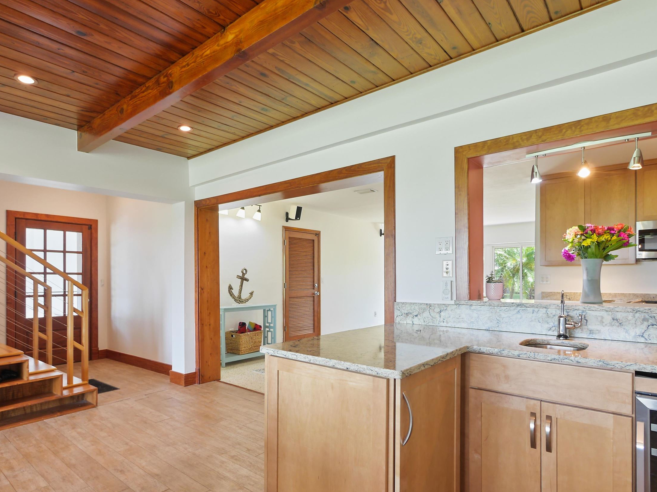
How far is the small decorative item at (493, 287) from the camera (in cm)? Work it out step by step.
Opposite edges: (494, 270), (494, 301)
Actual size ≈ 19.3 cm
Apparent size = 301 − 270 = 31 px
Focal length ≈ 370 px
Depth = focal length × actual size / apparent size = 370 × 19.3 / 31 = 230.4 cm
